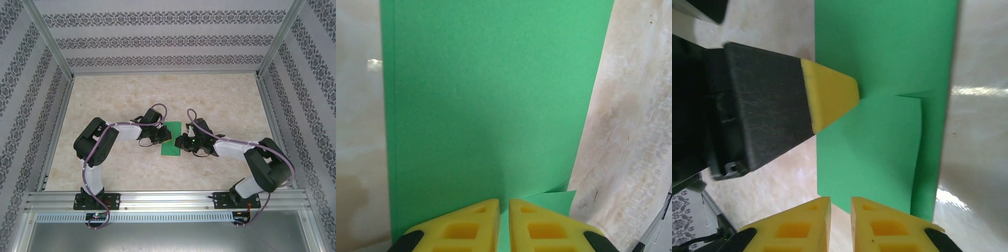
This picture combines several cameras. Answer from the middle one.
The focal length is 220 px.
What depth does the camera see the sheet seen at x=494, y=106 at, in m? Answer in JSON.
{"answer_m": 0.076}
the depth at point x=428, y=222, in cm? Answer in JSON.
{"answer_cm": 6.8}
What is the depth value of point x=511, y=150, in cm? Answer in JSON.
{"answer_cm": 8.9}
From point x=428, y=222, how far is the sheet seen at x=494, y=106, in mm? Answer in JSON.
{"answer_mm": 44}
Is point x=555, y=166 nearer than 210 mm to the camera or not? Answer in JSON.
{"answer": true}
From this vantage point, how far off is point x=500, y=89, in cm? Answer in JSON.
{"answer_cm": 7.7}
